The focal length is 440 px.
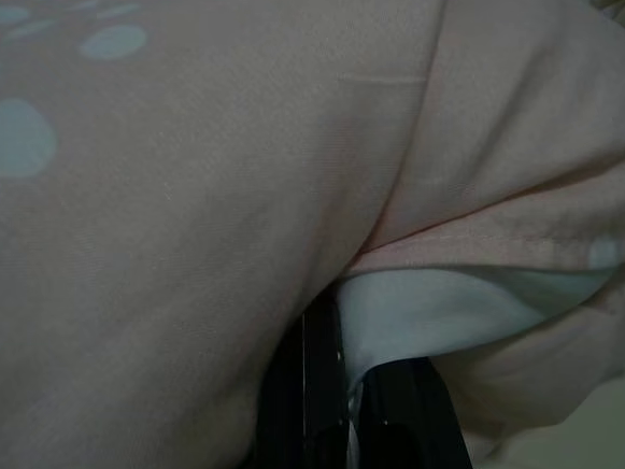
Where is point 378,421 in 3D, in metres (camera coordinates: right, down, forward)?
(0.010, 0.028, 0.065)

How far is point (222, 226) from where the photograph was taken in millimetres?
61

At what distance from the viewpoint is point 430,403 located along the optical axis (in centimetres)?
6.8

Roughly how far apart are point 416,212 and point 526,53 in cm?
3.9

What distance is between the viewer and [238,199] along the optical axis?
0.06m

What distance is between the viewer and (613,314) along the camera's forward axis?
0.375 ft

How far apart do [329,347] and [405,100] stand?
0.04 m

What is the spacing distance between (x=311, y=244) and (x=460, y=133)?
0.04m

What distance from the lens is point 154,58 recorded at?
69mm

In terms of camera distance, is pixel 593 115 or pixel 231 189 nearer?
pixel 231 189

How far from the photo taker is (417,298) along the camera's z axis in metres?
0.08

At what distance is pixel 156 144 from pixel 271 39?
0.03m

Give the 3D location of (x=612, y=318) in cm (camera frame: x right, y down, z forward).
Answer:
(7.8, 2.2, 11.4)

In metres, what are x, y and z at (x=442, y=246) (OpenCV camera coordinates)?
(0.024, 0.002, 0.082)

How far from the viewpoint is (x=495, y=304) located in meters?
0.09

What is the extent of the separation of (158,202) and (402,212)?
0.143ft

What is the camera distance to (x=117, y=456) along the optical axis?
5.7 cm

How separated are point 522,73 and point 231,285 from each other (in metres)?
0.07

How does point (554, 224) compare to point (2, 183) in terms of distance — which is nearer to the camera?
point (2, 183)

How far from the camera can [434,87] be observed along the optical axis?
0.257 feet
